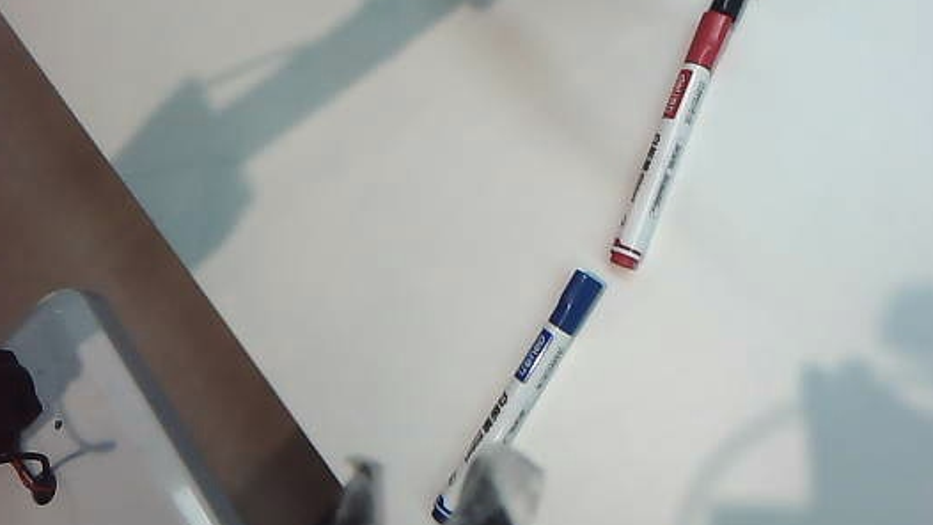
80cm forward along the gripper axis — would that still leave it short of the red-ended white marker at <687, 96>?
No.

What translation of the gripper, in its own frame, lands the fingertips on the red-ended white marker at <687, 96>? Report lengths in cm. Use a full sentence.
The TCP reaches the red-ended white marker at <687, 96> after a tool-frame translation of 10.0cm right, 11.6cm down and 31.9cm forward.

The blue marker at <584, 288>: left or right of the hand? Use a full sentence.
Aligning the TCP with the blue marker at <584, 288> requires a shift to the right.

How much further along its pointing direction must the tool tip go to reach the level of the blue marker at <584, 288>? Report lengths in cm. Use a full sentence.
In the pointing direction, the distance still to close between the jaws and the blue marker at <584, 288> is 25.7cm.

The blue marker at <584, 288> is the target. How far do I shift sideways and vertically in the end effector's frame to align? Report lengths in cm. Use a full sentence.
In the gripper's frame, pointing the fingers straight at the blue marker at <584, 288> calls for a shift of 4.6cm right and 19.6cm down.

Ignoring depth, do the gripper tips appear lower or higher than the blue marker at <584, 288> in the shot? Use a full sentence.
In the shot, the gripper tips appear lower than the blue marker at <584, 288>.

